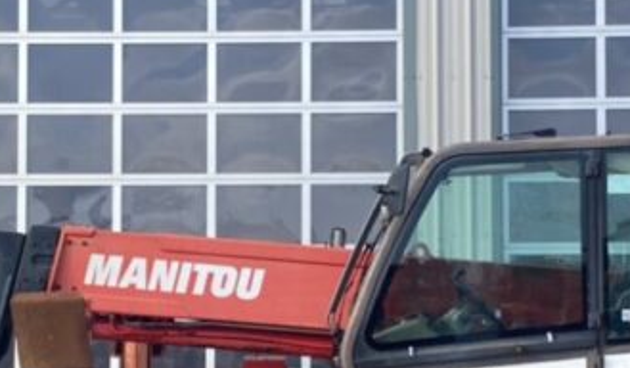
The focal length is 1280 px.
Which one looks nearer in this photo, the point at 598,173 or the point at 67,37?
the point at 598,173

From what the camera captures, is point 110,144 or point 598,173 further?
point 110,144

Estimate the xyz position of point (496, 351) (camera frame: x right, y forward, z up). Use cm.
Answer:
(85, 596, -79)

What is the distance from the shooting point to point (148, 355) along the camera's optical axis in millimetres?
6519

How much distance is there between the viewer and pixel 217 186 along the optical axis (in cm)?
1317

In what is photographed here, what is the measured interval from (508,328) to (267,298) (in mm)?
1184

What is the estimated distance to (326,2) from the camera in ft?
44.2

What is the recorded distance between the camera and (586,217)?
603 cm

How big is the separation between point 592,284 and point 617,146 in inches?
26.2

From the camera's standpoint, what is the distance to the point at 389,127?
13.2 metres

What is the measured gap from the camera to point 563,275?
6009 mm

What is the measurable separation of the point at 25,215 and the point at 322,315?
7.70 m

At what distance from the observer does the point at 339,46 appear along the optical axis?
1339 centimetres

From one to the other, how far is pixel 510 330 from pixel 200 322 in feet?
5.03

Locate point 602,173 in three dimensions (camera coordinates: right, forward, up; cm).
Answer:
(136, 605, 5)

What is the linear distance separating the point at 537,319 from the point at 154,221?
7.68 meters

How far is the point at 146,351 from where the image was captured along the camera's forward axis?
6493 mm

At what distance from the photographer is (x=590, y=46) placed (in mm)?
13238

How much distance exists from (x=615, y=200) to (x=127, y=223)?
311 inches

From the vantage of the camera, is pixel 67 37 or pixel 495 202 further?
pixel 67 37

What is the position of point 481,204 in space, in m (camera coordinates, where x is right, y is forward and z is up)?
(0.80, 6.12, -0.10)
